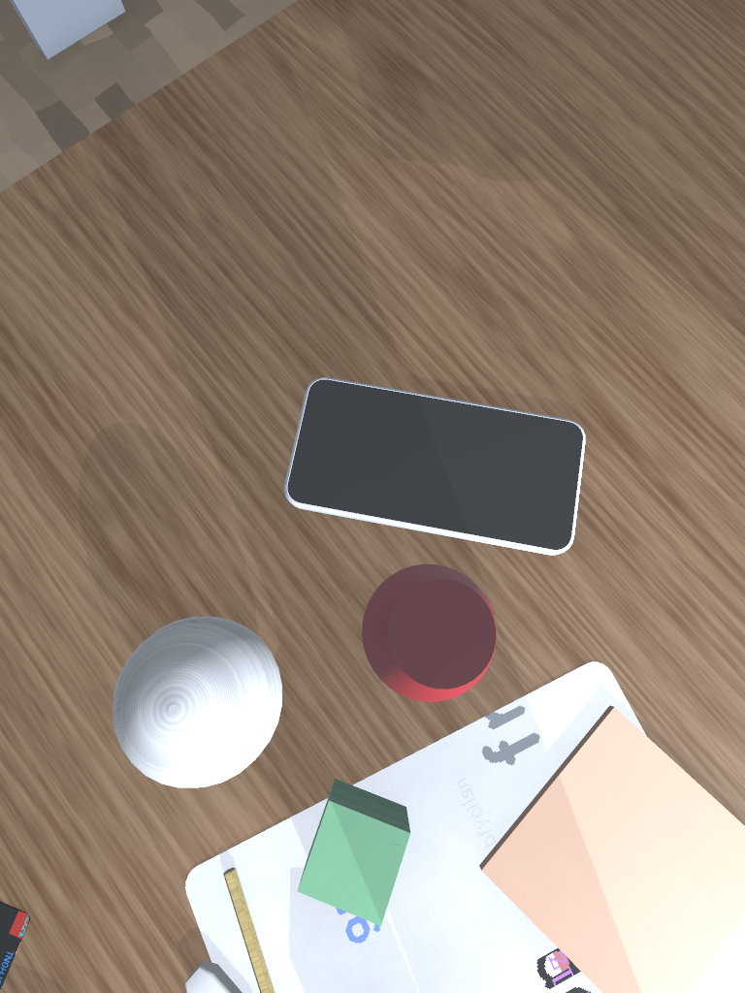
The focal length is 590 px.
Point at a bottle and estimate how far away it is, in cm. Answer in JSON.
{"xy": [429, 632], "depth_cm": 16.4}
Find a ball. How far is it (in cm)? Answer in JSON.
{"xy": [197, 702], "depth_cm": 22.4}
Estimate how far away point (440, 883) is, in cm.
27.1
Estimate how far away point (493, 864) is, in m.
0.268
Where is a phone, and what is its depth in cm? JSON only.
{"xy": [437, 465], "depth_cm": 30.6}
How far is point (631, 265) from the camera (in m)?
0.340
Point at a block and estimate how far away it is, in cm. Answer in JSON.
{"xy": [356, 852], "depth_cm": 24.2}
